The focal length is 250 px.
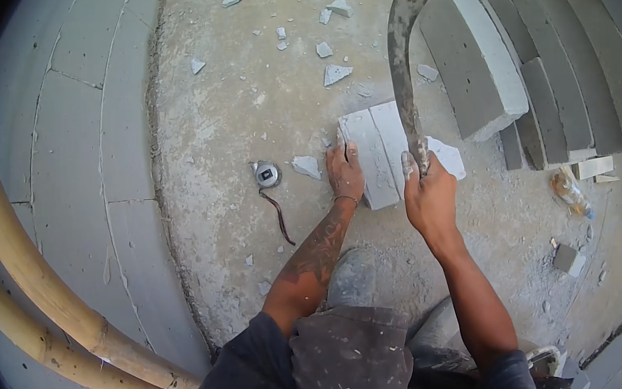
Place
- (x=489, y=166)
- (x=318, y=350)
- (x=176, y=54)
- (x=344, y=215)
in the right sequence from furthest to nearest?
(x=176, y=54) > (x=489, y=166) > (x=344, y=215) > (x=318, y=350)

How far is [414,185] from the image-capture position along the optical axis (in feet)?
0.949

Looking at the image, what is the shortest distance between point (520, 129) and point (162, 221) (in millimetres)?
932

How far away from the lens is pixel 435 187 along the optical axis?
0.272m

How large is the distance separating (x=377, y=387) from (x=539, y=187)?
2.228 feet

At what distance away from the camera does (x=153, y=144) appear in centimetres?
60.7

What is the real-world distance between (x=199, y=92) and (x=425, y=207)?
62.9 centimetres

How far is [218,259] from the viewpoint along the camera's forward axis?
0.599 m

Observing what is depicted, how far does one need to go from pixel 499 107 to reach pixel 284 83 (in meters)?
0.475

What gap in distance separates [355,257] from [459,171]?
286 millimetres

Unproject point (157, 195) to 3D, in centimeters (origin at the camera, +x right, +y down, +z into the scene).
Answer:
(-43.3, -0.3, 60.4)

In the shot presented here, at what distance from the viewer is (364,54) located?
21.17 inches

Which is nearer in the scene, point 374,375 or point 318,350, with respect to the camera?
point 374,375

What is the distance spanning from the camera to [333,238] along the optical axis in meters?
0.404

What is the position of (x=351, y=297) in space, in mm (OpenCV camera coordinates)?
(82, 219, 492)

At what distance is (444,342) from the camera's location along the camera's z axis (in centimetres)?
43.3

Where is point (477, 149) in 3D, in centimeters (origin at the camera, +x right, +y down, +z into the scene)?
(39.7, -11.5, 49.7)

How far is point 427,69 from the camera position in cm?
50.7

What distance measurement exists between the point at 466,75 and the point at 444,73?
0.325 feet

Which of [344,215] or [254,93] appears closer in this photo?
[344,215]

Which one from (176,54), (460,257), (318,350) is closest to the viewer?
(318,350)

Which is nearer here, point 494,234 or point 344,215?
point 344,215

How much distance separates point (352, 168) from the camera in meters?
0.458
